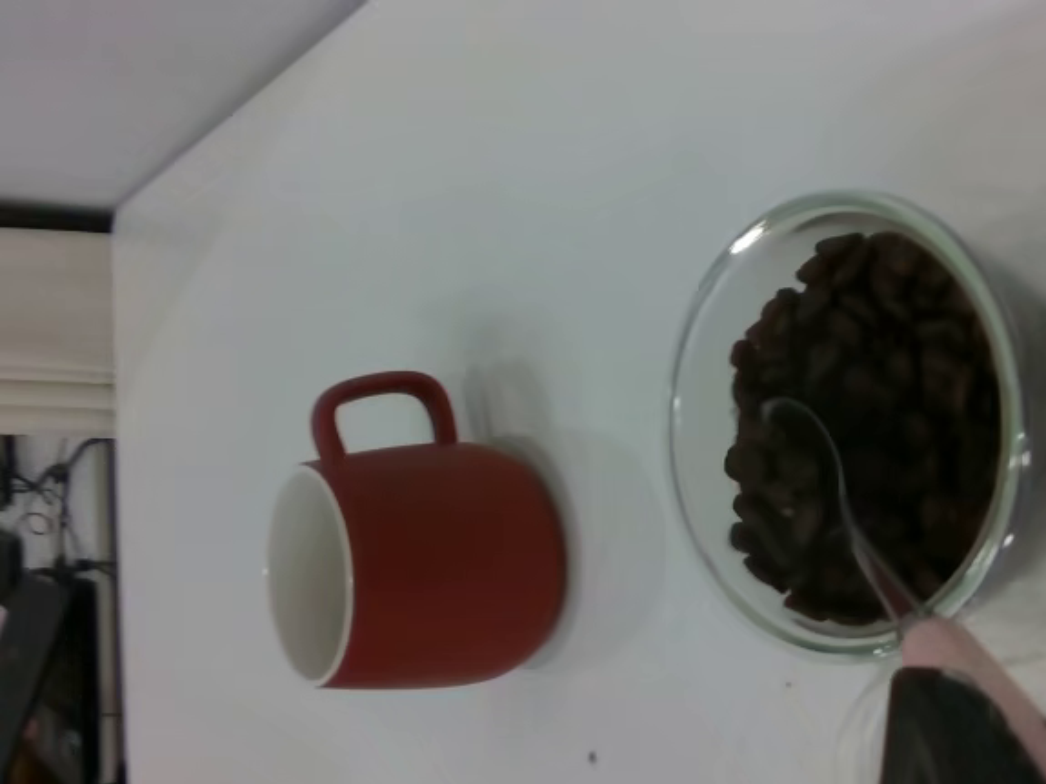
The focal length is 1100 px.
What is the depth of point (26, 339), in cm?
94.6
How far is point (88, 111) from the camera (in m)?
0.735
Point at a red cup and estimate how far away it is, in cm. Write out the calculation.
Location: (419, 555)
Opposite edges: (271, 529), (561, 529)
Size in the image = 561 - 271 = 290 px
Real size: about 10.8 cm
Distance from the camera = focal length * real size / size in the image = 1100 * 10.8 / 290 = 41.0 cm
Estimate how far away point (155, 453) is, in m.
0.869
